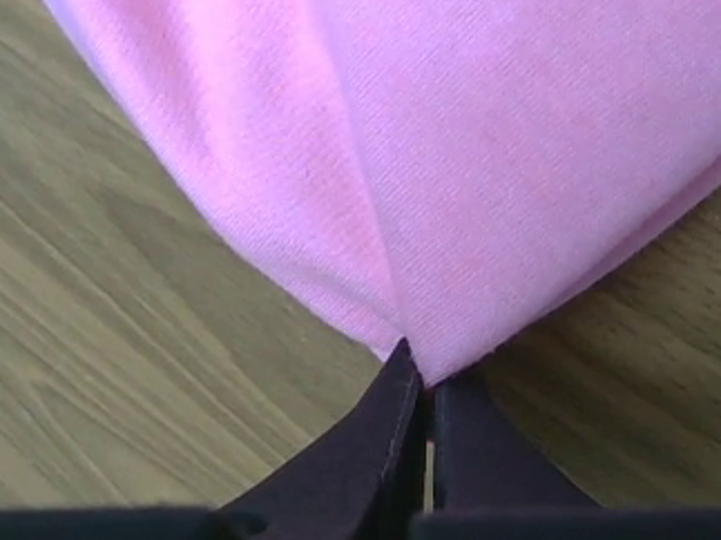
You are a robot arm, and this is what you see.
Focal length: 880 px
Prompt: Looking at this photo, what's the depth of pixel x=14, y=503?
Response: 0.259 metres

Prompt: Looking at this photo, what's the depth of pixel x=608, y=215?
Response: 0.110 metres

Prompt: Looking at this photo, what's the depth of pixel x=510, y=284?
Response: 0.117 metres

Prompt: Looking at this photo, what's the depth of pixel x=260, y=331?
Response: 0.178 metres

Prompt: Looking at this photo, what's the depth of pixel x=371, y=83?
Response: 0.118 metres

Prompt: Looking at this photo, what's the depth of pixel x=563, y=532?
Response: 0.033 metres

